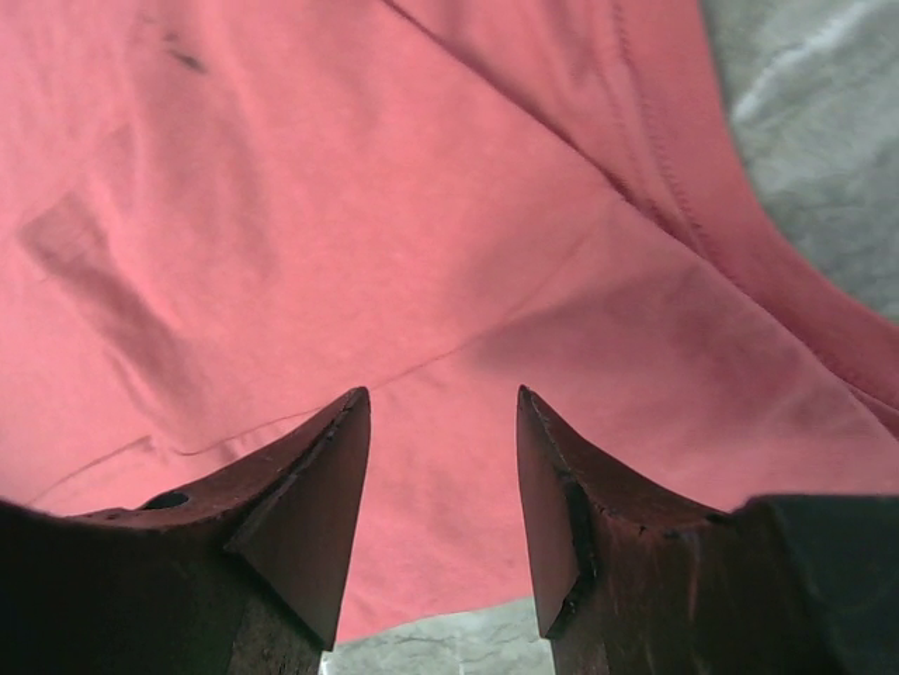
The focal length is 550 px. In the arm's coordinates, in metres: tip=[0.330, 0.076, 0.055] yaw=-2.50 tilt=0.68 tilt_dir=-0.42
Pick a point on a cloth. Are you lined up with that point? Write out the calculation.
Cloth: pixel (283, 204)
Going straight down, the gripper lands at: (495, 353)
Gap right in the image: about -0.081 m
Gap up in the image: about 0.049 m
Image right, in the arm's axes = (cos(yaw), sin(yaw)) = (cos(-2.50), sin(-2.50)) = (-0.801, -0.598)
Image up, in the arm's axes = (-sin(yaw), cos(yaw)) = (0.598, -0.801)
Move = gap right * image right + gap up * image up = -0.081 * (-0.801, -0.598) + 0.049 * (0.598, -0.801) = (0.094, 0.009) m
Goal = tip + move = (0.330, 0.076) + (0.094, 0.009) = (0.424, 0.085) m
Length of the move = sqrt(0.094^2 + 0.009^2) = 0.094 m
Lined up (within 0.02 m)? 0.094 >= 0.02, so no
